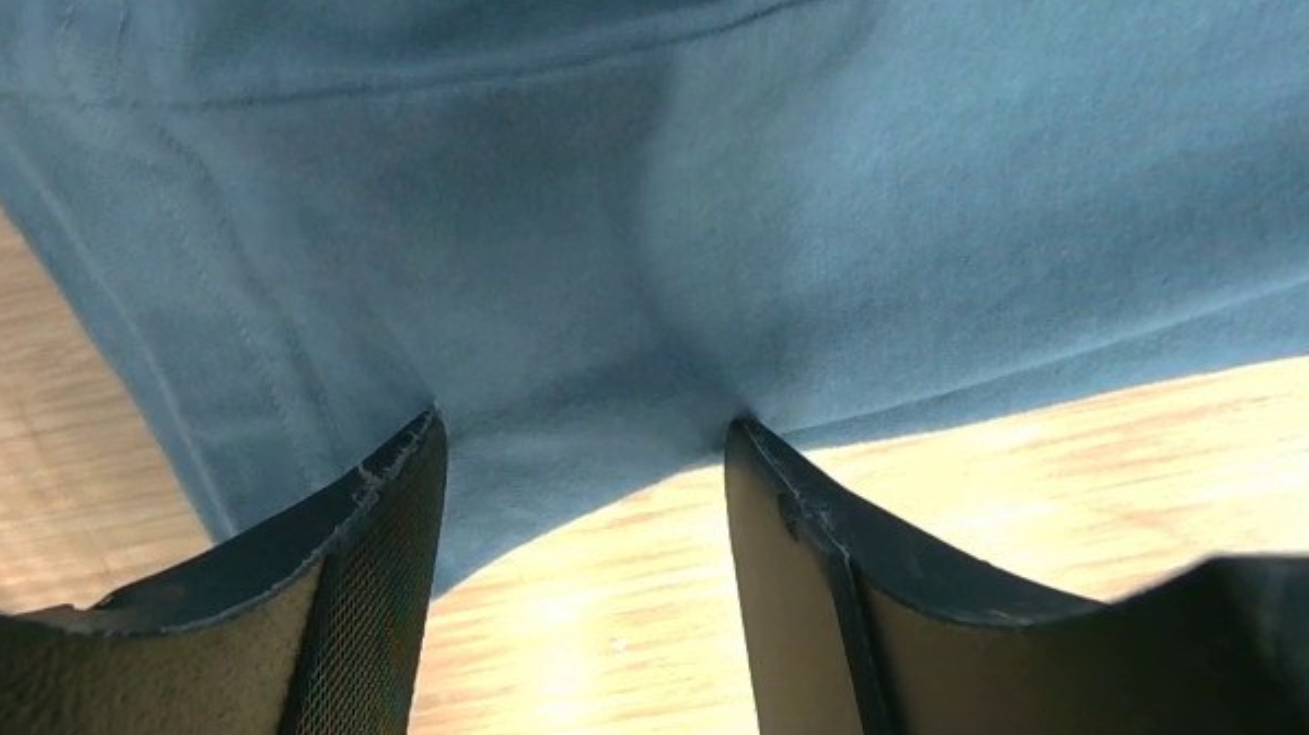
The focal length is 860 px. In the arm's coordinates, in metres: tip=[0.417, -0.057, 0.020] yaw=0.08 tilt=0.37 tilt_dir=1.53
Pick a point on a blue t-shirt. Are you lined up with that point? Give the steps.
Blue t-shirt: at (675, 84)
Where the gripper would land: (590, 426)
Gap right in the image ~ 0.012 m
Gap up in the image ~ 0.060 m
Image right, in the arm's axes = (cos(yaw), sin(yaw)) = (cos(0.08), sin(0.08)) = (0.997, 0.080)
Image up, in the arm's axes = (-sin(yaw), cos(yaw)) = (-0.080, 0.997)
Move = gap right * image right + gap up * image up = 0.012 * (0.997, 0.080) + 0.060 * (-0.080, 0.997) = (0.007, 0.061) m
New position = tip + move = (0.417, -0.057) + (0.007, 0.061) = (0.424, 0.004) m
Length of the move = sqrt(0.007**2 + 0.061**2) = 0.061 m
Lined up (within 0.02 m)? 0.061 >= 0.02, so no
